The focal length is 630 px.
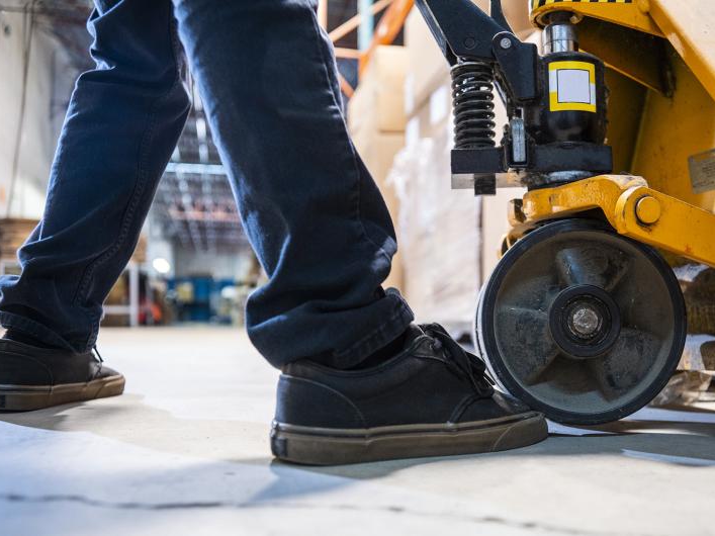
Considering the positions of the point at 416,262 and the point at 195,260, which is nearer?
the point at 416,262

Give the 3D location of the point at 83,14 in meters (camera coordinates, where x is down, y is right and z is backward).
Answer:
(-3.45, -3.73, -8.76)

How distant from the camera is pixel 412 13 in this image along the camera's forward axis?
3951 mm

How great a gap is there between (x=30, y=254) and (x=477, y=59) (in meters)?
0.89

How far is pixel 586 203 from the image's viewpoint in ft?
3.41

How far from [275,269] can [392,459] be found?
0.96 ft

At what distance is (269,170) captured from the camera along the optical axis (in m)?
0.80

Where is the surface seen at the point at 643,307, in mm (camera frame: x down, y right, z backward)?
(71, 506, -1109)

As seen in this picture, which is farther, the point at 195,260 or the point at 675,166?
the point at 195,260

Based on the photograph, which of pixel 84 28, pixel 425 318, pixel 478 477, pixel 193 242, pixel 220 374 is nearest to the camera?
pixel 478 477

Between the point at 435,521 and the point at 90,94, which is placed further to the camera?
the point at 90,94

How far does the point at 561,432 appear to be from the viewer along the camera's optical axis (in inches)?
42.1

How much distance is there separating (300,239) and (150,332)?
6.64m

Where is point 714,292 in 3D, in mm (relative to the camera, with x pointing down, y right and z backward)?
(55, 794, -1391)

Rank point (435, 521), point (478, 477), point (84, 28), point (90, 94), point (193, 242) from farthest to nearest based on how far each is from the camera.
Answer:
point (193, 242), point (84, 28), point (90, 94), point (478, 477), point (435, 521)

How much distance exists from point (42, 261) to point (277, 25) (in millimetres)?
683

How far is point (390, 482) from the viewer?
2.37 feet

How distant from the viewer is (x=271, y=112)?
0.79 m

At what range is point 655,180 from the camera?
59.7 inches

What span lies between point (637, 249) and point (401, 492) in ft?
2.06

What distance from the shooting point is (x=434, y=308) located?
3.23 meters

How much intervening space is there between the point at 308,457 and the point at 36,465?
13.4 inches

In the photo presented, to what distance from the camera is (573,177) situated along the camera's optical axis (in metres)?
1.11
